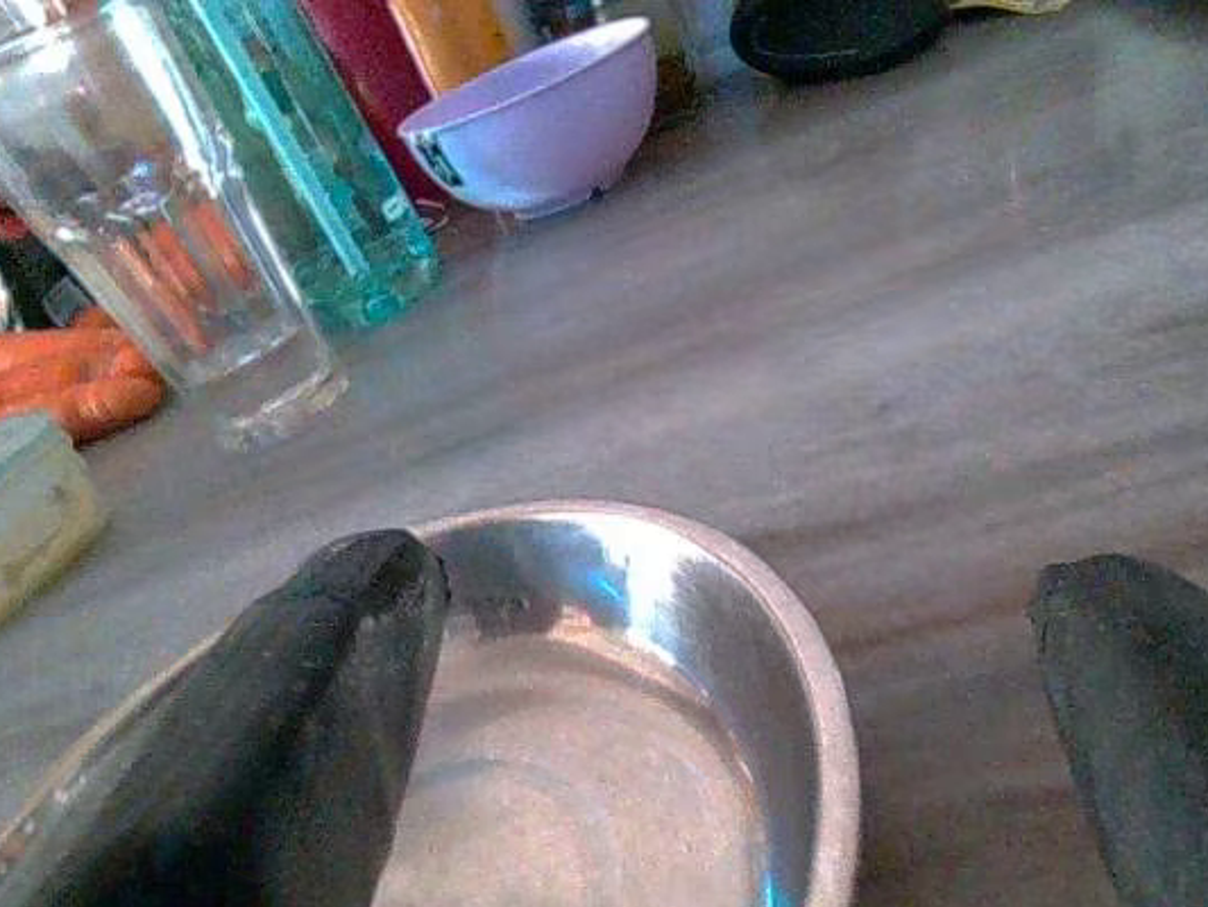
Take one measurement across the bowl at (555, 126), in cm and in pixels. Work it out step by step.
Actual span ≈ 11.5 cm
Endpoints: (438, 182), (655, 80)
Apparent span = √((655 − 438)² + (182 − 80)²) = 240 px
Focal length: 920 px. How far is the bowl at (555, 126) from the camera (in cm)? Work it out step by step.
Distance = focal length × actual span ÷ apparent span = 920 × 11.5 ÷ 240 = 44.1 cm
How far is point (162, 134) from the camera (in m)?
0.315
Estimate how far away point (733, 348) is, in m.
0.261
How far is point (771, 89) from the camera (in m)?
0.467
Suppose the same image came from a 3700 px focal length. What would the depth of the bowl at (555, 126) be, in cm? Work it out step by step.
Distance = focal length × actual span ÷ apparent span = 3700 × 11.5 ÷ 240 = 177.3 cm
